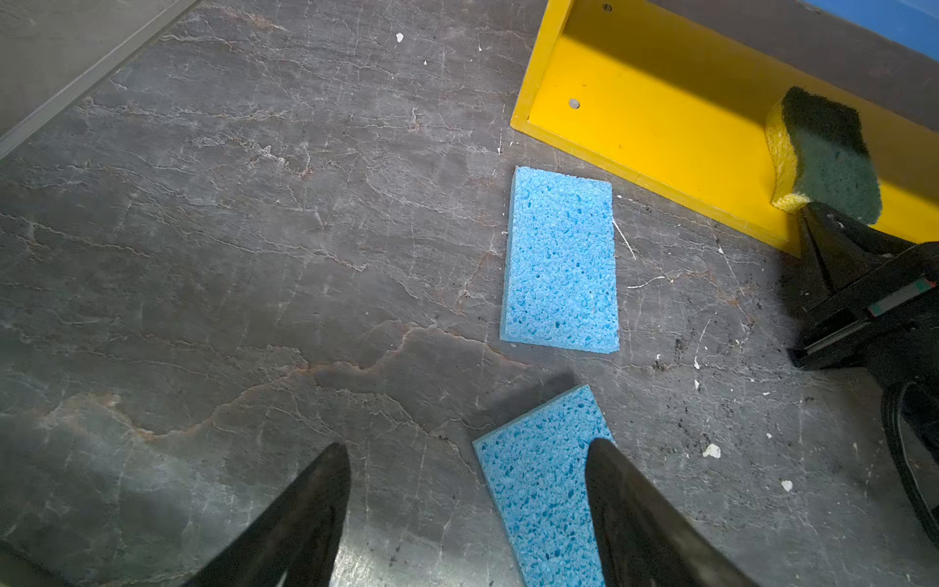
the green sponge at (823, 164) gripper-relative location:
28.3 centimetres to the right, 4.8 centimetres up, 20.3 centimetres forward
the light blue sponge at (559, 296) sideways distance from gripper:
6.3 centimetres to the right
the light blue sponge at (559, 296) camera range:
21.8 centimetres
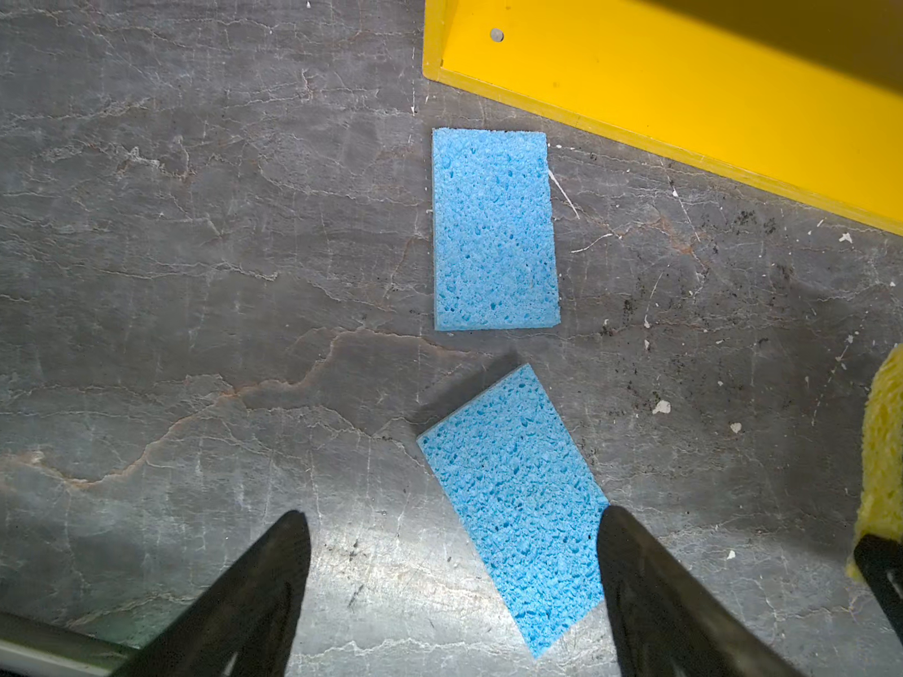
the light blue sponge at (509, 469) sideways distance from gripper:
3.3 centimetres to the right
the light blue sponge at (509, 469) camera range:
21.0 centimetres
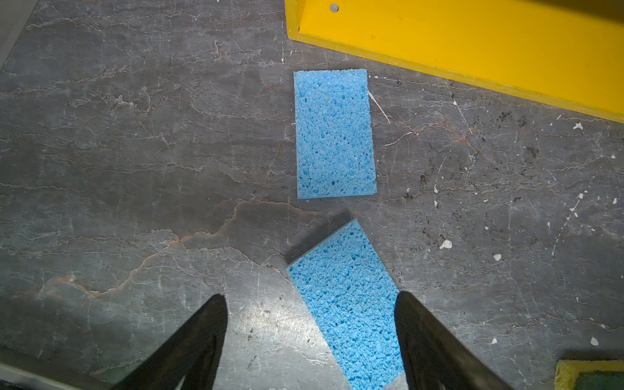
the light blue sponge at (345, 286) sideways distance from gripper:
3.2 centimetres to the right
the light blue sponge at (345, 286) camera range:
19.2 centimetres
